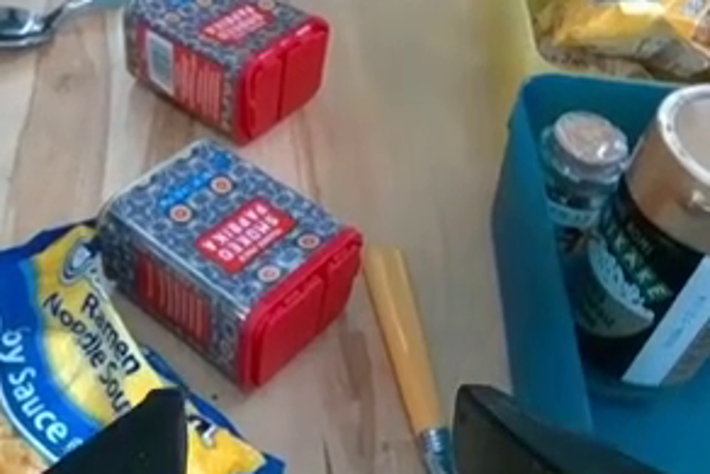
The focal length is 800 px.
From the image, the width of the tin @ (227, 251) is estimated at 9.1 centimetres.
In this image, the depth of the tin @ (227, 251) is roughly 29.2 centimetres.
